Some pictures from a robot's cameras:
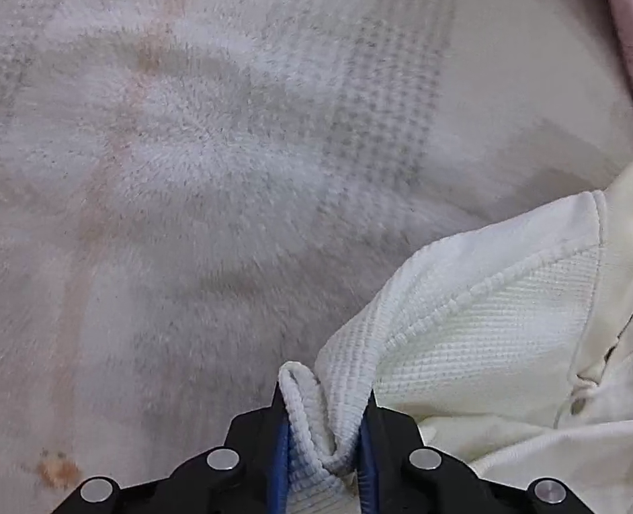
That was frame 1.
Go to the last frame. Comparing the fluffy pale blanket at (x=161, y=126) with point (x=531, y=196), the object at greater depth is point (x=531, y=196).
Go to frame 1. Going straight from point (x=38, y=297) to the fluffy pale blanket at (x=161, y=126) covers 10.5 cm.
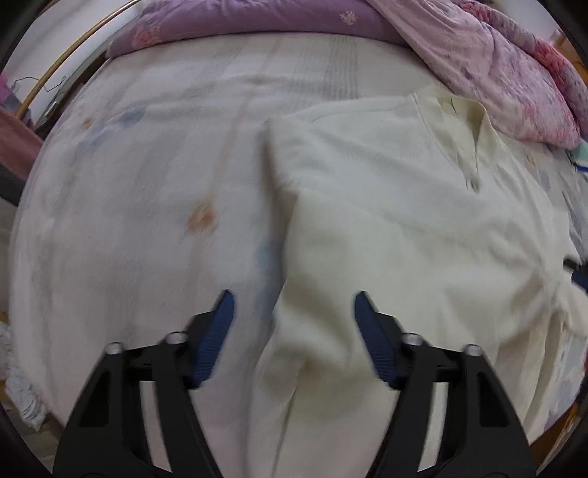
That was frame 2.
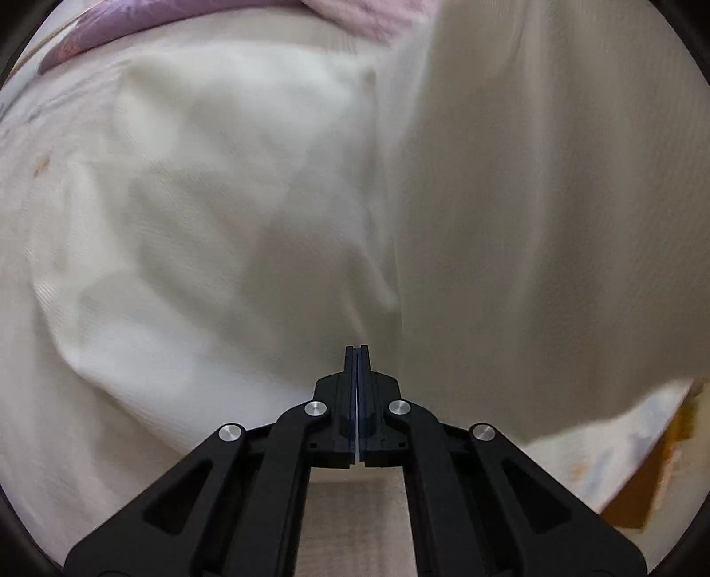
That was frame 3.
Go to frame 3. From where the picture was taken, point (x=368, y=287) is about 16.2 cm away.
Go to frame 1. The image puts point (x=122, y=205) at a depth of 17.9 cm.
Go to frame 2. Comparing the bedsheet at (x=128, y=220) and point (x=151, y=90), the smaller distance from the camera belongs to the bedsheet at (x=128, y=220).
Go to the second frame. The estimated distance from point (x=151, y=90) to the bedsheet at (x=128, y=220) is 25.2 cm.
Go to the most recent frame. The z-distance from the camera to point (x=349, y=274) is 16.2 cm.
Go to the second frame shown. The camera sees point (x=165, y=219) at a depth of 20.7 cm.
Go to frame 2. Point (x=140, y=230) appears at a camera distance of 20.4 cm.
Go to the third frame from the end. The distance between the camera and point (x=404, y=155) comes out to 20.8 cm.
